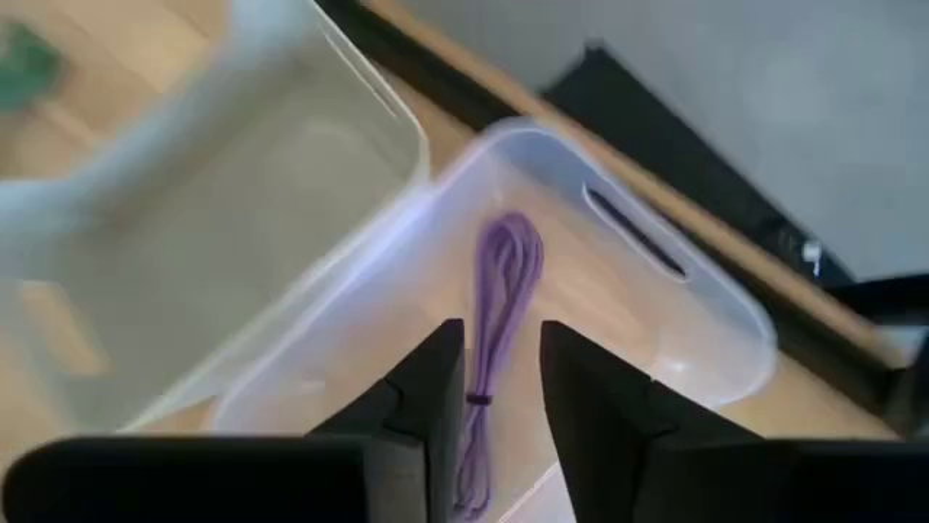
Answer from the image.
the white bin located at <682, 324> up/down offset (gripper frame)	6.4 cm down
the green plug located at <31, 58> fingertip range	39.8 cm
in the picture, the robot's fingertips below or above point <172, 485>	above
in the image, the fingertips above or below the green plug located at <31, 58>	below
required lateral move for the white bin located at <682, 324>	right
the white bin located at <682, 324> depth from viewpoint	25.0 cm
